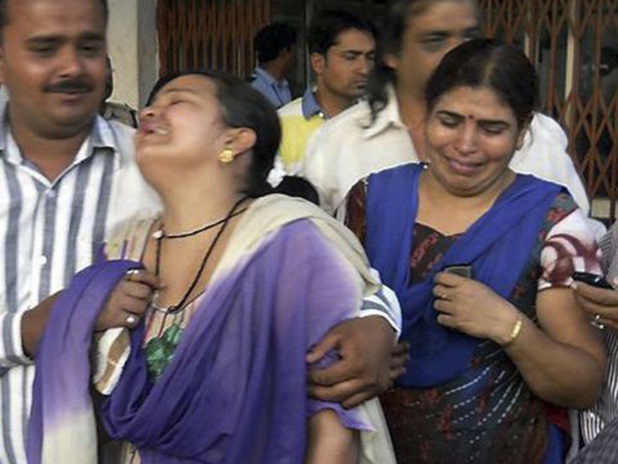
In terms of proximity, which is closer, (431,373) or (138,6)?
(431,373)

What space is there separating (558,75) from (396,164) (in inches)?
130

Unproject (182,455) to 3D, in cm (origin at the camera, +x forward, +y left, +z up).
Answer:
(166, 22, -40)

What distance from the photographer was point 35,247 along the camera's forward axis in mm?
1976

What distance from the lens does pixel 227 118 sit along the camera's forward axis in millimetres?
1783

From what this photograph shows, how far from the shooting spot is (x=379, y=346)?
5.50ft

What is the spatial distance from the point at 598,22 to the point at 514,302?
147 inches

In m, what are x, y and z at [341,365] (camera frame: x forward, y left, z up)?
(1.63, -0.06, -0.24)

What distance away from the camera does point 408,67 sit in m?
2.52

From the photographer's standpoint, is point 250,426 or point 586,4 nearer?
point 250,426

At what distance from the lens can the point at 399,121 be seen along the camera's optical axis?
2.54 meters

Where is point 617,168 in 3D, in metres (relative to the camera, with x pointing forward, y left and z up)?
(5.34, -1.77, 0.36)

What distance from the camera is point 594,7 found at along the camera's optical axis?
5.23 metres

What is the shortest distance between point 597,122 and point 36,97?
4078mm

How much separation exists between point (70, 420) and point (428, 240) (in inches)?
33.0

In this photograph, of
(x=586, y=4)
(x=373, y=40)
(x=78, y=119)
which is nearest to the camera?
(x=78, y=119)

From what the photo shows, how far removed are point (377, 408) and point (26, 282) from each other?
80cm

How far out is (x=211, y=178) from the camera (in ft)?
5.81

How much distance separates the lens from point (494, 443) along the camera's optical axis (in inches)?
77.8

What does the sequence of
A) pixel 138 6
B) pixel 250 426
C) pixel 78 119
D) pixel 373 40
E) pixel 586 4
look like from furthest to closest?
pixel 138 6
pixel 586 4
pixel 373 40
pixel 78 119
pixel 250 426

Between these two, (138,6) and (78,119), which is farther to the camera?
(138,6)

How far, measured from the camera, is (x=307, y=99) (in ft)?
13.5

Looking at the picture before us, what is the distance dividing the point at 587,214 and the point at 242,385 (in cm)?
126
